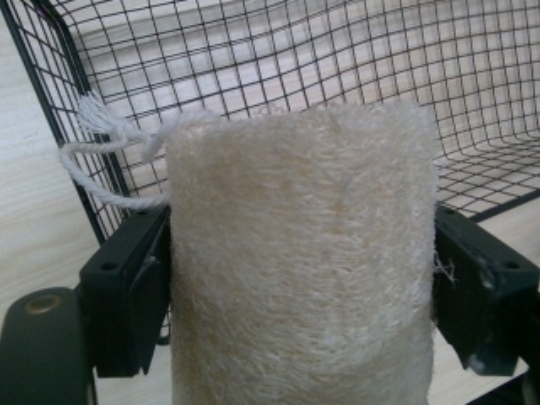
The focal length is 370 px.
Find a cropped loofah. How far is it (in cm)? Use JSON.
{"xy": [302, 253], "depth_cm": 6.6}
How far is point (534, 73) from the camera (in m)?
0.27
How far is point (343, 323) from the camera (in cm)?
6.8
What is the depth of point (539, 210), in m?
0.30
